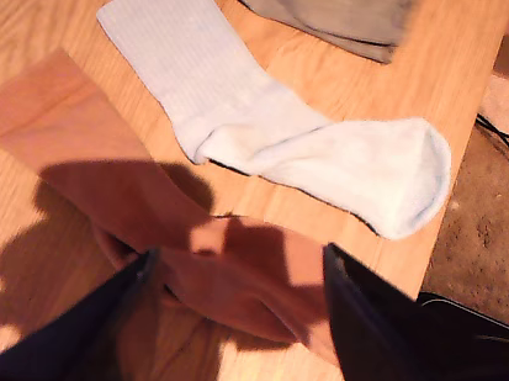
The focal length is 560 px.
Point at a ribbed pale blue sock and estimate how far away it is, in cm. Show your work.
Pixel: (252, 117)
Endpoints: (102, 6), (429, 220)
Span in the image = sqrt((429 - 102)^2 + (220 - 6)^2) = 391 px
Real span ≈ 23.5 cm
Distance = focal length * real span / span in the image = 560 * 23.5 / 391 = 33.7 cm
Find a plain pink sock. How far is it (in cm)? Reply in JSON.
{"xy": [105, 174], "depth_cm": 30.1}
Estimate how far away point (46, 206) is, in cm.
32.1
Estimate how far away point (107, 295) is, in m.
0.105
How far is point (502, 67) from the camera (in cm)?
122.0
